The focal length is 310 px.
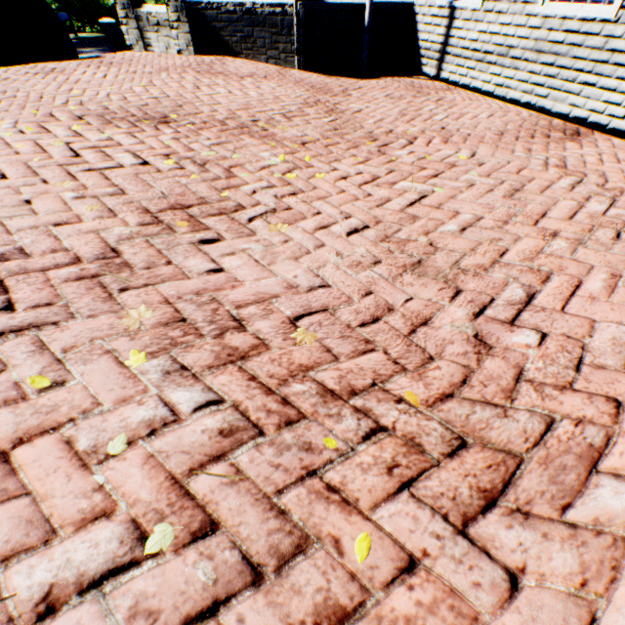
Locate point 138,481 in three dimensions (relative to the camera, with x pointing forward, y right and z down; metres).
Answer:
(1.09, -0.61, 0.59)

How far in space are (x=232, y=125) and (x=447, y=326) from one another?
335 cm

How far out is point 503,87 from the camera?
4.90 meters

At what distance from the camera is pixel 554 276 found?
199 cm

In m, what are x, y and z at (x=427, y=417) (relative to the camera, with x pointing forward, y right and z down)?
(1.31, 0.48, 0.44)

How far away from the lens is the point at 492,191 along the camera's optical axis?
277 centimetres

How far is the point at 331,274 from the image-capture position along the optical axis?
6.23ft

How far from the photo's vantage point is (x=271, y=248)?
6.68 ft

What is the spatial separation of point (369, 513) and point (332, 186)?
95.6 inches

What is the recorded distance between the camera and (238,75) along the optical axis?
5070mm

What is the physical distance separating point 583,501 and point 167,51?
28.7ft

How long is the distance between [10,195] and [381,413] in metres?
2.97

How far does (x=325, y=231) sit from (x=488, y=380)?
1.38m

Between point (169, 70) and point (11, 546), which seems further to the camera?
point (169, 70)

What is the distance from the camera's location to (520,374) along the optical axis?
1479mm

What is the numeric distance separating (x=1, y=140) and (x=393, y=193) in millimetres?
3647

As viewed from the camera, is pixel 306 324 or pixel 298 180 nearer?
pixel 306 324

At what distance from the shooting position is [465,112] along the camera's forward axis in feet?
14.7

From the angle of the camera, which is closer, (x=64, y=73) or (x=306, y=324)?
(x=306, y=324)

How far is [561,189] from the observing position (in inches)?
112

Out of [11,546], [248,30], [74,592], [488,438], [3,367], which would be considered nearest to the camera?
[74,592]

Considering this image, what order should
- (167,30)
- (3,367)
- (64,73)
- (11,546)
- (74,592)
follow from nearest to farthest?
(74,592) → (11,546) → (3,367) → (64,73) → (167,30)

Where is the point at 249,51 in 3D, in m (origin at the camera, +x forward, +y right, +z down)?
(5.82, -1.17, -4.86)
